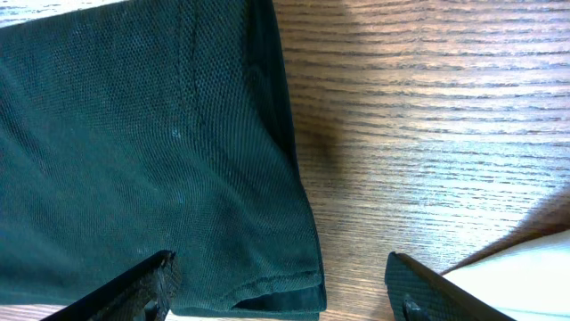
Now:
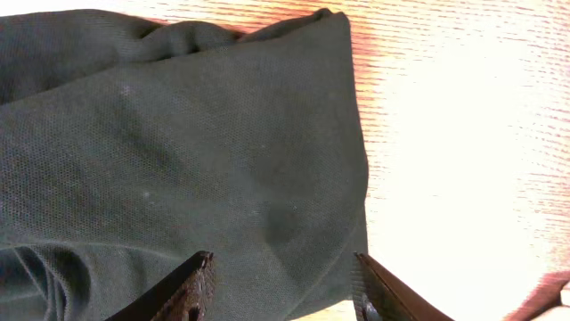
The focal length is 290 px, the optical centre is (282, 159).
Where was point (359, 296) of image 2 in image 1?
on the gripper
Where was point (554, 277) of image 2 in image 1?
hidden
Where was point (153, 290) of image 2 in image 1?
on the gripper
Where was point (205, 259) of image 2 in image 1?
on the gripper
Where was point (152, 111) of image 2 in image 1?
out of view
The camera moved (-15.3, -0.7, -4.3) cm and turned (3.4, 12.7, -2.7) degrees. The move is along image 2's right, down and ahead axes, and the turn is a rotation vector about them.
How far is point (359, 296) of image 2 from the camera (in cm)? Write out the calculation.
Same point in image 1: it moves with the camera, so can't triangulate
Estimated depth ≈ 8.9 cm
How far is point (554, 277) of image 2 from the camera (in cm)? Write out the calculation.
Same point in image 1: hidden, so can't triangulate
Estimated depth ≈ 18.1 cm
